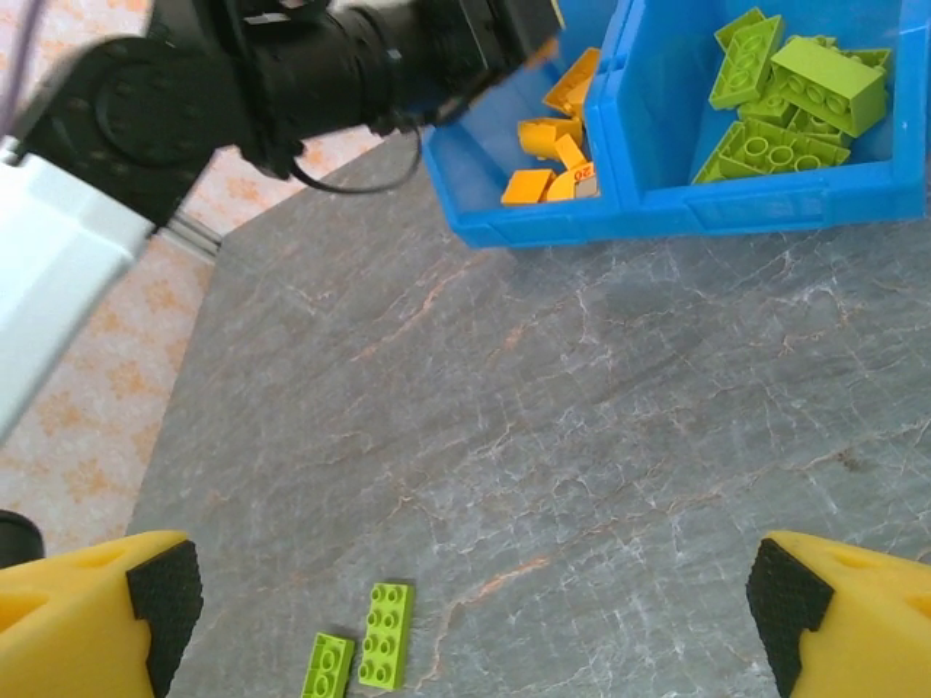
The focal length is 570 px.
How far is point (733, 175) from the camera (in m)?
0.360
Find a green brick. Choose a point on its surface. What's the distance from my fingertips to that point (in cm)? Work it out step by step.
Where the fingertips would meet: at (473, 558), depth ~ 9.3 cm
Green brick: at (825, 83), depth ~ 31.2 cm
Forward = object depth - fingertip depth = 31.2 - 9.3 = 21.9 cm
Right of the fingertips ~ 19.6 cm
Down from the fingertips ~ -18.0 cm
Total distance = sqrt(forward**2 + right**2 + down**2) = sqrt(21.9**2 + 19.6**2 + (-18.0)**2) = 34.5 cm
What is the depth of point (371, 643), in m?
0.384
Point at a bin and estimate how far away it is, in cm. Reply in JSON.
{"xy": [655, 127], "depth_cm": 36.3}
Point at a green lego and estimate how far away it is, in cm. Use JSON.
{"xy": [393, 599], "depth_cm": 39.3}
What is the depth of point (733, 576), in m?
0.288
